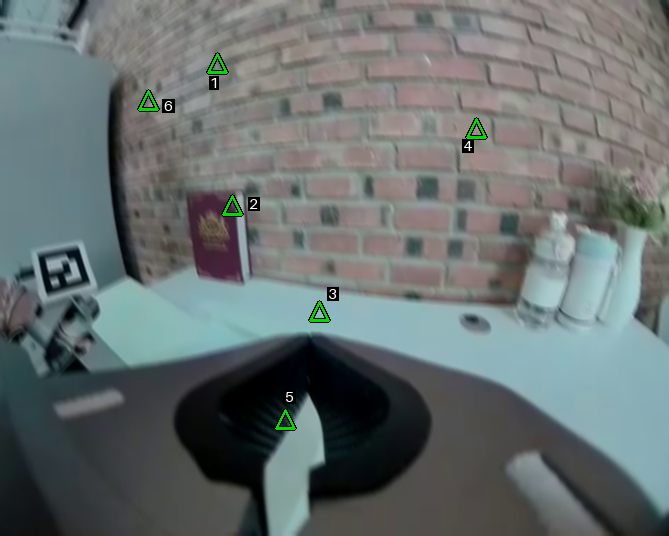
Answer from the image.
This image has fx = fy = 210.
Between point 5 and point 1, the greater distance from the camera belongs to point 1.
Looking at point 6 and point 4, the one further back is point 6.
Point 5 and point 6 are 86.2 centimeters apart.
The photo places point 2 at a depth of 40.7 centimeters.
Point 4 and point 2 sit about 51.4 centimeters from each other.
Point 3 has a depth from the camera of 41.0 centimeters.
